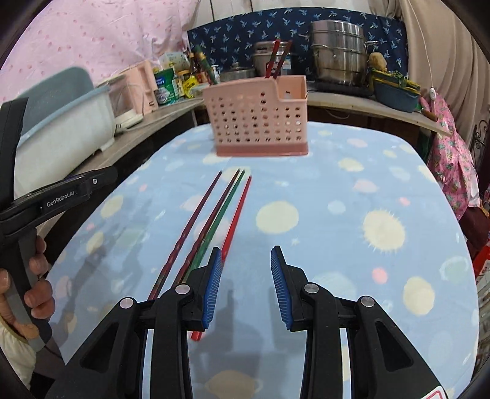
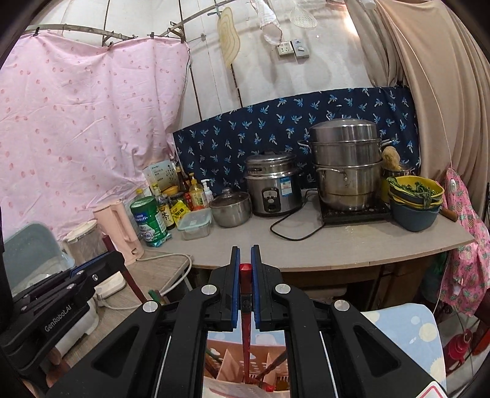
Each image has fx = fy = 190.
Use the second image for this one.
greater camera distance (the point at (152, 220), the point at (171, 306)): The point at (152, 220)
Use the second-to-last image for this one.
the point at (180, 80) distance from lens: 87.9 cm
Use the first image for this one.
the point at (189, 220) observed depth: 25.2 cm
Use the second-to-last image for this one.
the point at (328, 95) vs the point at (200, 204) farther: The point at (328, 95)
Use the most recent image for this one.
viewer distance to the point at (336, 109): 79.9 cm
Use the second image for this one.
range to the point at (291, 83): 90.9 cm
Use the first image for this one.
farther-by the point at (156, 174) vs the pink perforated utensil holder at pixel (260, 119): 6.3 cm
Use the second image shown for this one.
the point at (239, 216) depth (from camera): 82.9 cm
